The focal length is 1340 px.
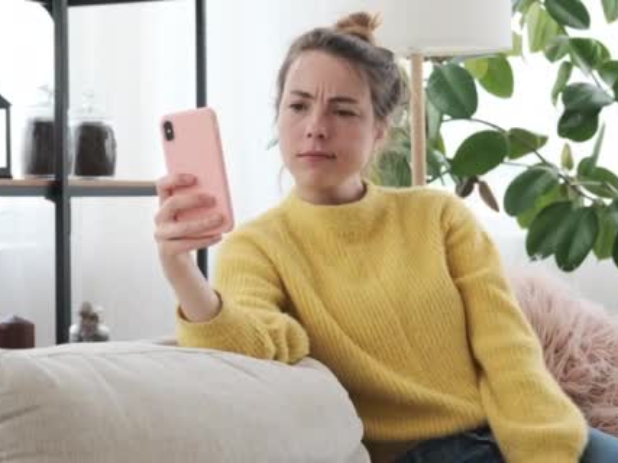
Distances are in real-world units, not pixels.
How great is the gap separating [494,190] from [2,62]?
127cm

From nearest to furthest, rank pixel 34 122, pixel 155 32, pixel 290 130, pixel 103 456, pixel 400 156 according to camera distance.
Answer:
pixel 103 456 < pixel 290 130 < pixel 34 122 < pixel 400 156 < pixel 155 32

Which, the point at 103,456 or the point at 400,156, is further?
the point at 400,156

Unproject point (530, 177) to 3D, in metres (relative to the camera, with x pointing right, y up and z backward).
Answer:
(0.49, 0.12, -2.96)

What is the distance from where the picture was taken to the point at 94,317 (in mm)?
2399

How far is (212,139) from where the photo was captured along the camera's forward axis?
51.4 inches

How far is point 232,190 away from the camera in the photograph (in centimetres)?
366

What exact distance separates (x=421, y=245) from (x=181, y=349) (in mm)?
532

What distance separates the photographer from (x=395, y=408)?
158 cm

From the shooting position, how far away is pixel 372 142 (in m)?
1.70

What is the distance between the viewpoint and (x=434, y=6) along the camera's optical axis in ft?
7.75

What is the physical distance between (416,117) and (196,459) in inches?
59.2

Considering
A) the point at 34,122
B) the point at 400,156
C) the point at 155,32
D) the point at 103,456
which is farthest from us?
the point at 155,32

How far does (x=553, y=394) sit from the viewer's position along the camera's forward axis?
163 cm

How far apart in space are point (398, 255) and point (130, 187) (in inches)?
36.5

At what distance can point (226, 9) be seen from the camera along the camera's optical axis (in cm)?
361

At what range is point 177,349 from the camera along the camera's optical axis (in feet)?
4.03

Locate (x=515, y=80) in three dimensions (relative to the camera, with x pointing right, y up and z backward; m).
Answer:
(0.53, 0.39, -3.44)

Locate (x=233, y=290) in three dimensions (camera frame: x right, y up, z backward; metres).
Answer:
(-0.09, -0.07, -1.56)

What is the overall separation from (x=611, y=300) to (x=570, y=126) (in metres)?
0.67

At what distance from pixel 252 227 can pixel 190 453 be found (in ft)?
2.05

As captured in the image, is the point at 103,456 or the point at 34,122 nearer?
the point at 103,456
